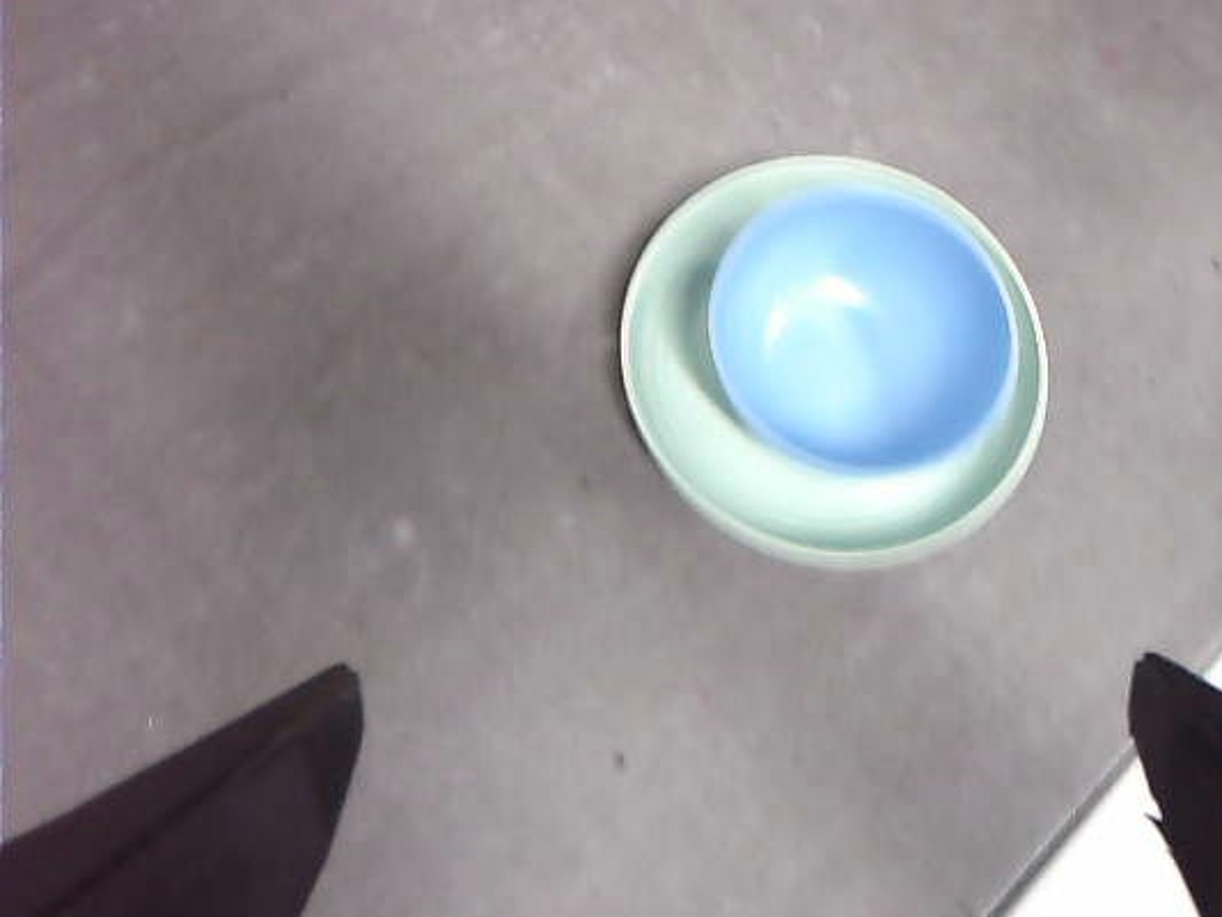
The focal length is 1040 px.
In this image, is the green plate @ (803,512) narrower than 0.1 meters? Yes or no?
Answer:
no
